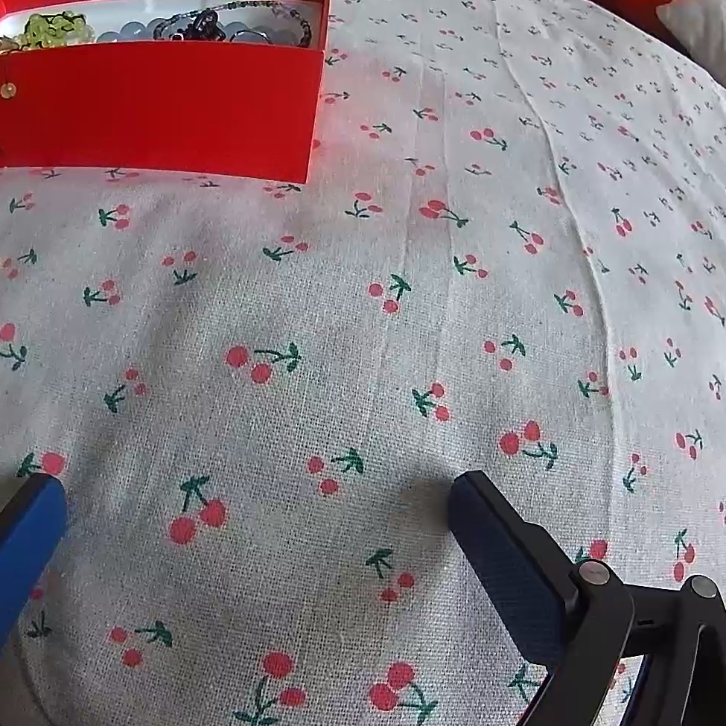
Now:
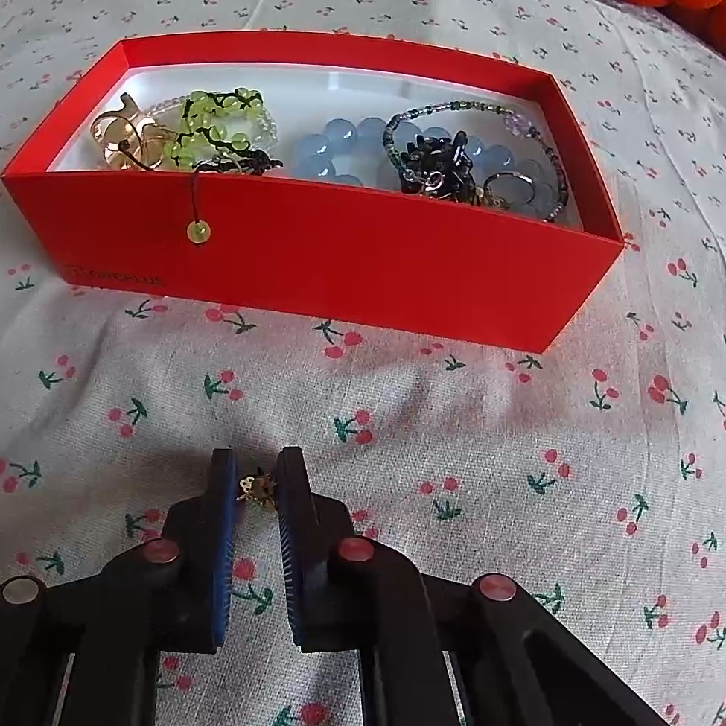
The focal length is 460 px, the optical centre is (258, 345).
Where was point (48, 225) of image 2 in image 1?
out of view
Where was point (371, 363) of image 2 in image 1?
[139, 182]
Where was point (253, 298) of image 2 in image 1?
[64, 156]
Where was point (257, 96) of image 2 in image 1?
[80, 16]
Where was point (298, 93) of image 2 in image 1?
[120, 15]
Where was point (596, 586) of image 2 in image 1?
[343, 353]
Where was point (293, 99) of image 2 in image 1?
[115, 20]
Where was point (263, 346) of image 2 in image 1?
[61, 180]
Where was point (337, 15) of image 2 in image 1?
out of view
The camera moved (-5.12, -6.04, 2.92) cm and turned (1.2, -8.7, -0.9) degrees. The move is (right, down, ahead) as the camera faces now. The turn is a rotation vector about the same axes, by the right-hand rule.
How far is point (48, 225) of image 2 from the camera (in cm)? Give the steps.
Match in image 1: out of view, so can't triangulate
Estimated depth ≈ 13.5 cm
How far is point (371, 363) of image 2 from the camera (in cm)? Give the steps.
Match in image 1: (139, 182)
Lens distortion: too large to triangulate
Estimated depth ≈ 13.3 cm
